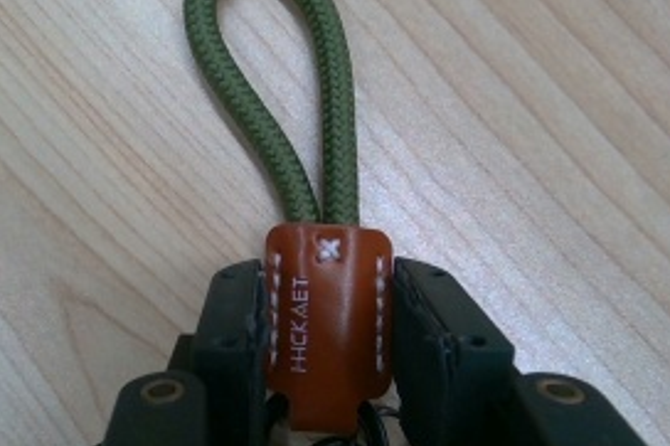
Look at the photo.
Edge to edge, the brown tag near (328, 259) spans 2.0 centimeters.
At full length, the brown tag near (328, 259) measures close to 3.3 centimeters.
